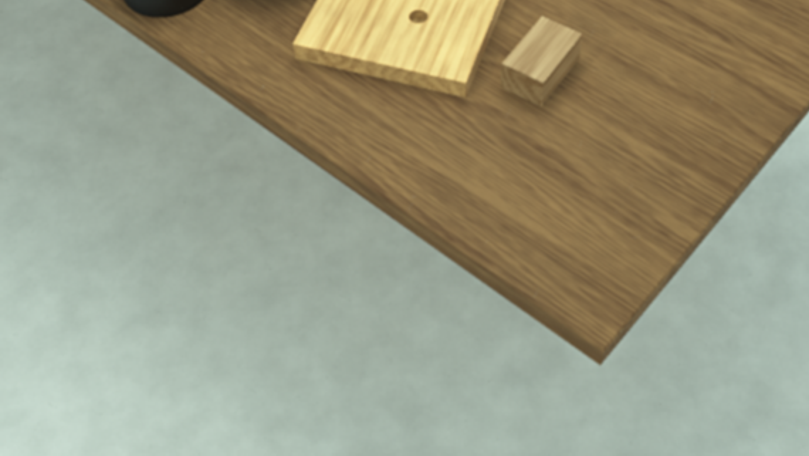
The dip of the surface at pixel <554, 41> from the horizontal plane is 0 deg.
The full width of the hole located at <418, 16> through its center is 0.8 inches.
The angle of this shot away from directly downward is 34 deg.
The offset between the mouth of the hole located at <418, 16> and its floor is 0.5 inches.
